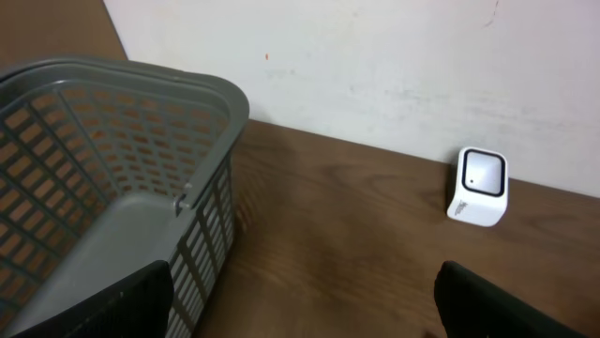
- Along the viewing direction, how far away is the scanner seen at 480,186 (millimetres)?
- approx. 534 millimetres
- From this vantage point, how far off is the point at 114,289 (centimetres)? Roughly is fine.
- approx. 7 centimetres
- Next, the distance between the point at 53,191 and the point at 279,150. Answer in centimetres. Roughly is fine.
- approx. 39 centimetres
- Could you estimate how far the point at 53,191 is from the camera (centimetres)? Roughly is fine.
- approx. 43 centimetres
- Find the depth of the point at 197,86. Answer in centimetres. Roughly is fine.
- approx. 35 centimetres
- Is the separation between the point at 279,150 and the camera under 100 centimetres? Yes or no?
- yes
